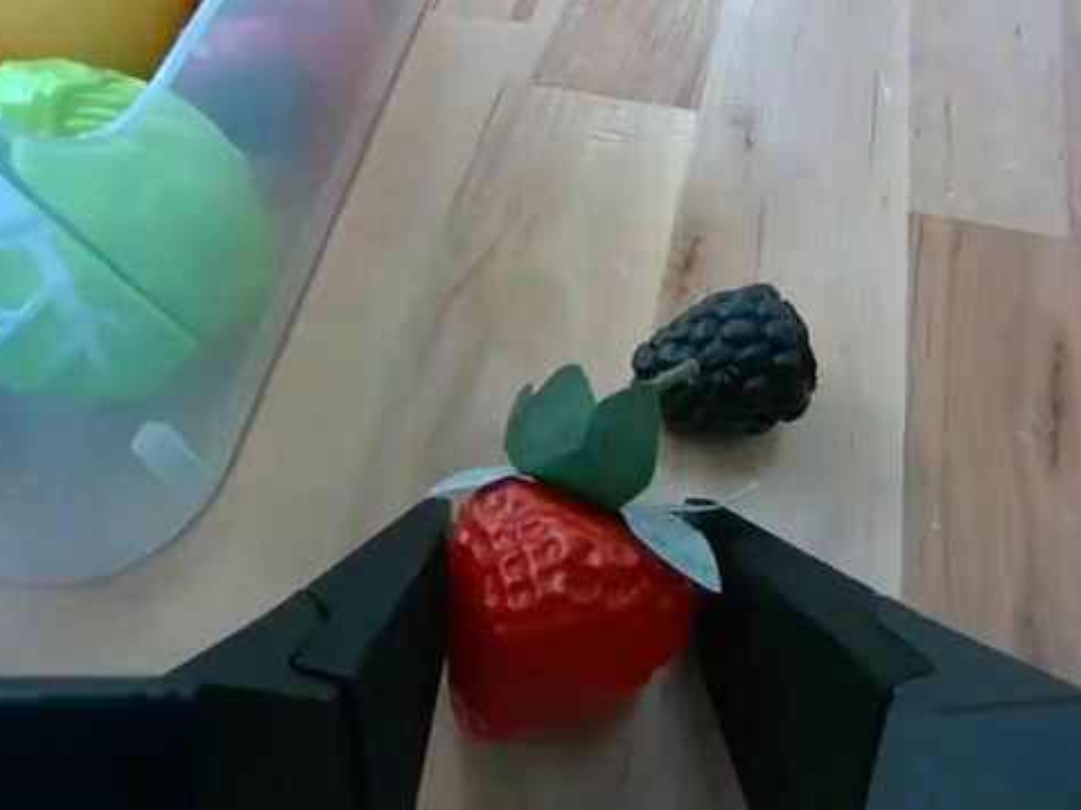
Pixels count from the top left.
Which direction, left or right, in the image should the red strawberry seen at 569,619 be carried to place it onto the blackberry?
right
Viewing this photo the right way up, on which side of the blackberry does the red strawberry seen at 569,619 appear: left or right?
left
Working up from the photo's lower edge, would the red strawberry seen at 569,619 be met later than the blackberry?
no
